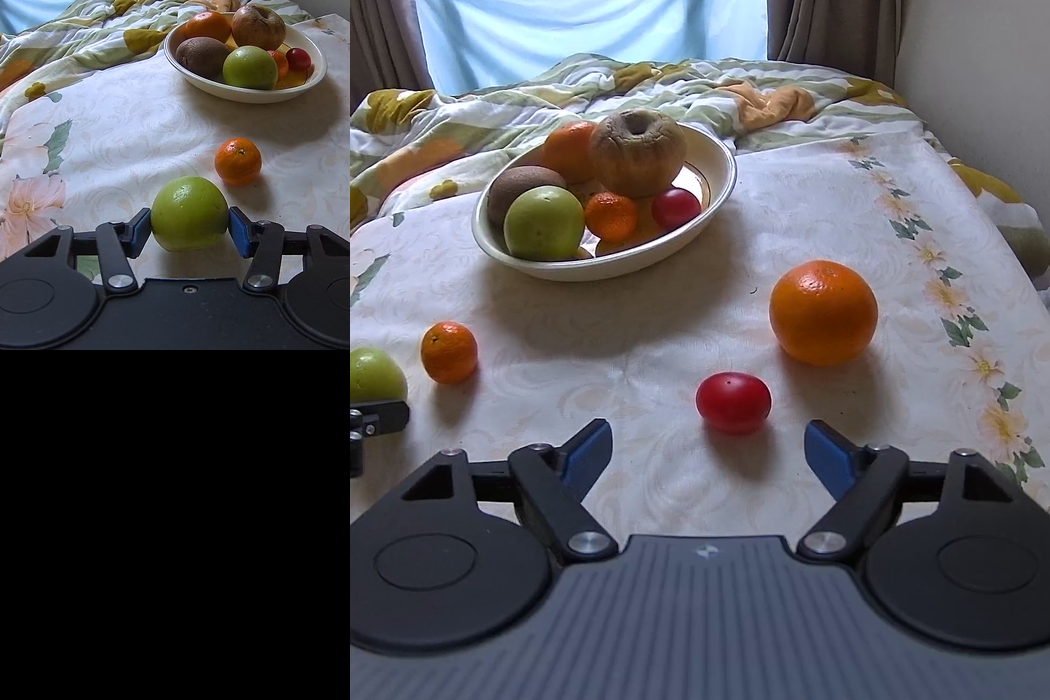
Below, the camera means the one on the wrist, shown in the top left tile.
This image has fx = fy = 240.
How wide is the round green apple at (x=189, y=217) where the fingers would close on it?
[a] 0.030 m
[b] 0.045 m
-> b
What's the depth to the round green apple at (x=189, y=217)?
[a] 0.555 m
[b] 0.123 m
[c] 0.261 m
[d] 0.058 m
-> b
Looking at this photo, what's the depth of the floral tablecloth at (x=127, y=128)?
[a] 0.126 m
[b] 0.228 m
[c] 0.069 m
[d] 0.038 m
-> b
